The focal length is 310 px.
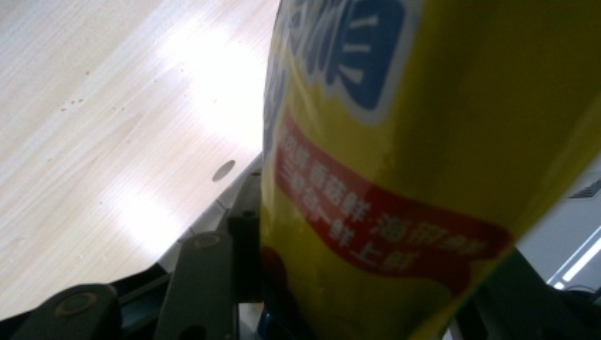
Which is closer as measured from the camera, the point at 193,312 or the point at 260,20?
the point at 193,312

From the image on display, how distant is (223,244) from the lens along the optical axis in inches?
2.88

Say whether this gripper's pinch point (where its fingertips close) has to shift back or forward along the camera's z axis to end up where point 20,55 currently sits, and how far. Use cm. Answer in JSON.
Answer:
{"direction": "forward", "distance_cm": 4.9}

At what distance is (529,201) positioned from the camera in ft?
0.15

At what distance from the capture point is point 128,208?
39.3cm

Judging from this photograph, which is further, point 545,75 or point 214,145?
point 214,145

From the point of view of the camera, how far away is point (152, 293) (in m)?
0.07

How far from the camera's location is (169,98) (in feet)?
0.91

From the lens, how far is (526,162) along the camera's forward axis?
4.2 centimetres

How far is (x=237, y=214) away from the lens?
0.09 meters

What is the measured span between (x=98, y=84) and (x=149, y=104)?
54 mm

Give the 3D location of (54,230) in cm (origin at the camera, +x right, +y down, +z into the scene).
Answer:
(-25.1, 6.1, 31.3)

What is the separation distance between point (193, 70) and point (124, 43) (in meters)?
0.07

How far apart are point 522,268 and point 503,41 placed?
2.03 inches

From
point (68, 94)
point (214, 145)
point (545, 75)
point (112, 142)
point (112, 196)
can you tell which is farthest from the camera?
point (214, 145)

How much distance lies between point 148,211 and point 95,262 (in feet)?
0.37

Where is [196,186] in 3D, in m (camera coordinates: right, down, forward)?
(-0.167, 0.024, 0.499)

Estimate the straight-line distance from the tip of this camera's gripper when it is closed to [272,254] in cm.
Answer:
4.5

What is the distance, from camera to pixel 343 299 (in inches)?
2.30

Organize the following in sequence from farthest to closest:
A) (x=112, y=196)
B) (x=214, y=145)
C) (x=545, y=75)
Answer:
(x=214, y=145), (x=112, y=196), (x=545, y=75)

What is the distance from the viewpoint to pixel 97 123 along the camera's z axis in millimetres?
237

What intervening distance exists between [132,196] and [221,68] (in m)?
0.20

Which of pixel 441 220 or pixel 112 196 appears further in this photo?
pixel 112 196

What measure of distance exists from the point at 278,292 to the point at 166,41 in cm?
21.4

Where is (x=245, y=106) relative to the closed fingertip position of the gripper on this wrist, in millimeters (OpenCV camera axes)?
(-78, -92, 288)

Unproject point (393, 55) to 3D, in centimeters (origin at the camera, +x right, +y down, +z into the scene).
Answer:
(1.3, -1.5, 4.1)

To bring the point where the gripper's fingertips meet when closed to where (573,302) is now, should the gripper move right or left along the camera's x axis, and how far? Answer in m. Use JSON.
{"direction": "right", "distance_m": 0.044}
